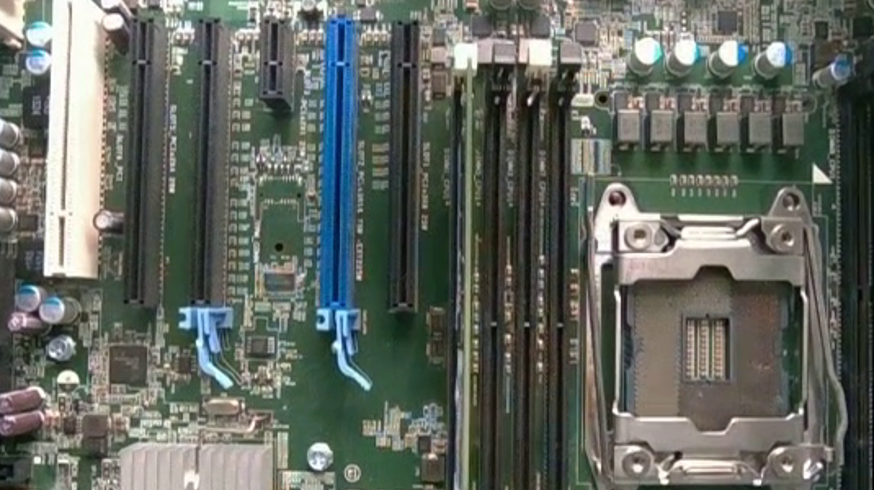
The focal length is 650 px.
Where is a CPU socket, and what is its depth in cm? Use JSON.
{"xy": [704, 366], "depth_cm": 20.1}
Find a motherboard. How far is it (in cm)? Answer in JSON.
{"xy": [410, 219], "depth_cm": 20.0}
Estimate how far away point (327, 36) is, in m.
0.197
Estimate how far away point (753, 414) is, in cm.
20.1
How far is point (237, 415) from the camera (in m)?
0.203
